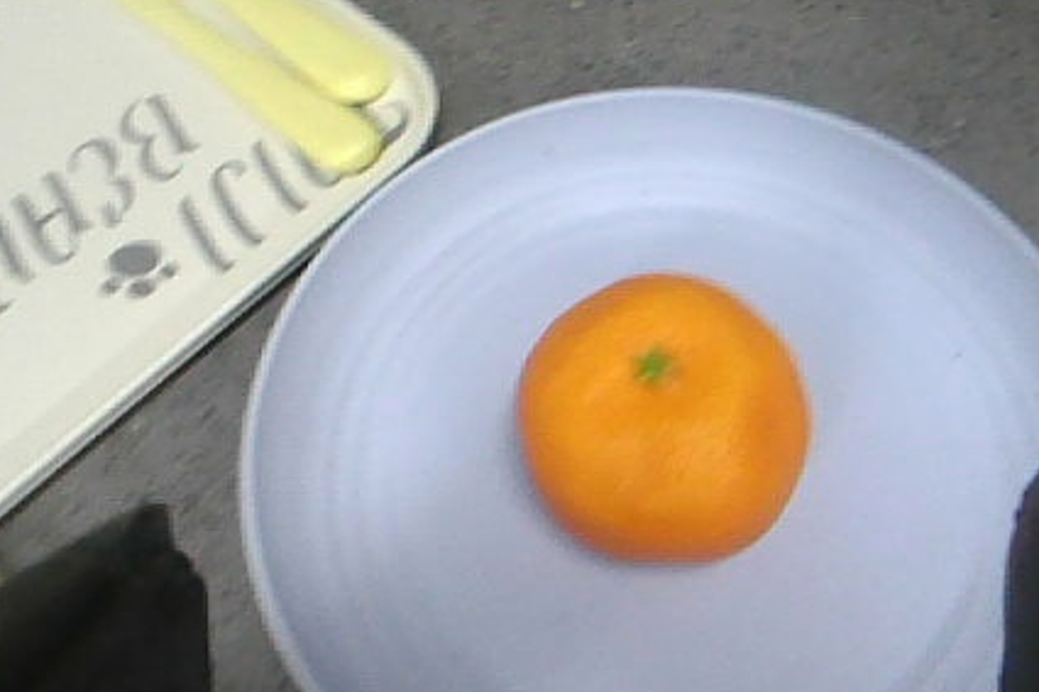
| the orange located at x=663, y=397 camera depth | 273 mm |
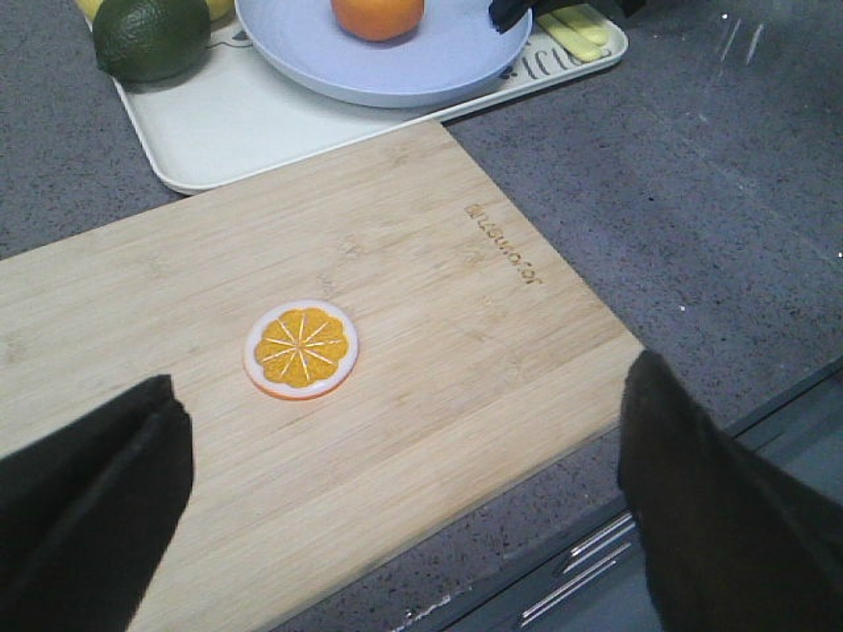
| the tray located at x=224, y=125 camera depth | 453 mm |
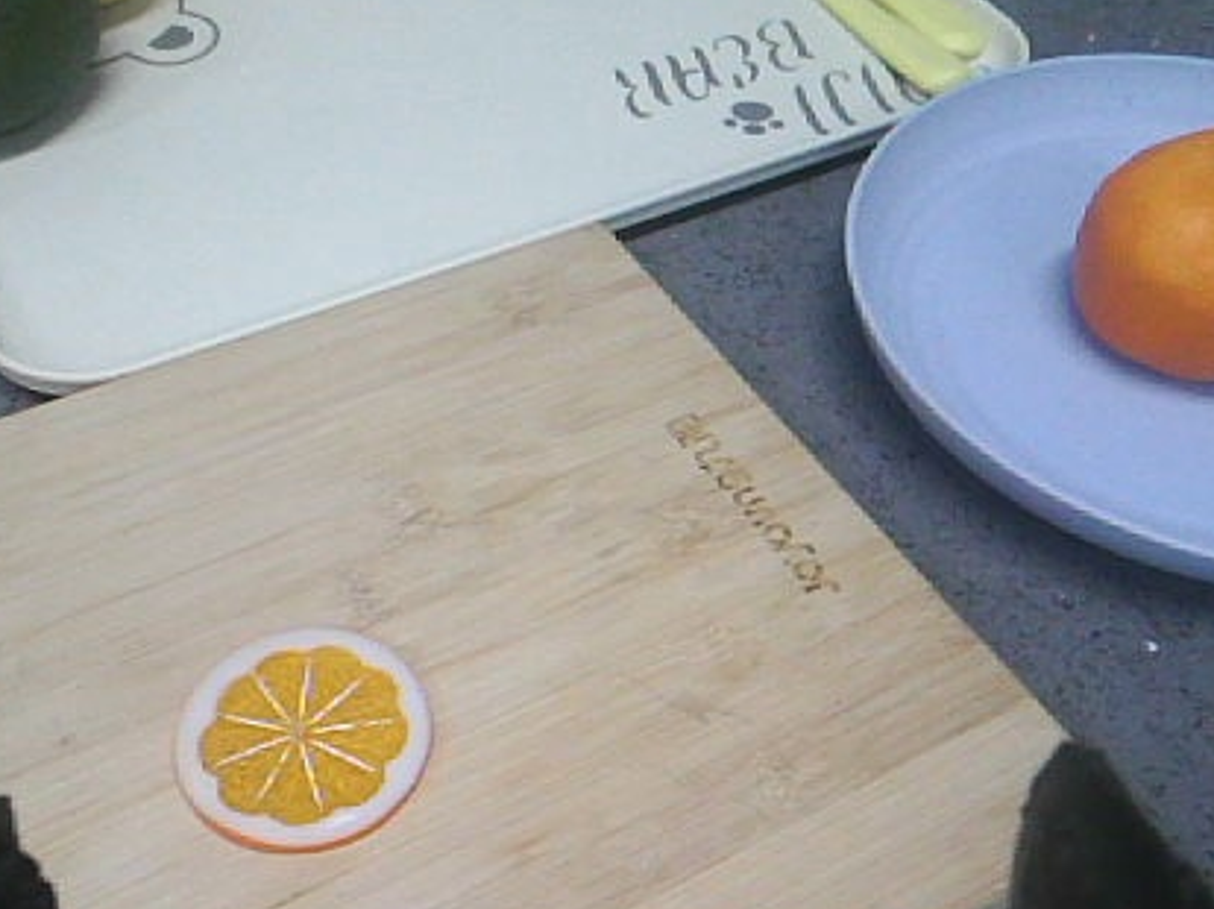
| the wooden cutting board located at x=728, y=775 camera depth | 328 mm |
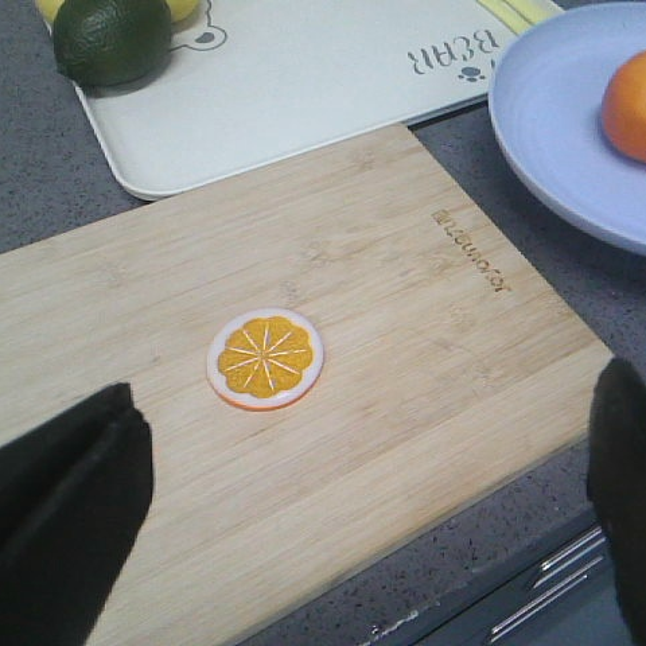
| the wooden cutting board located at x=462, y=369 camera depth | 329 mm |
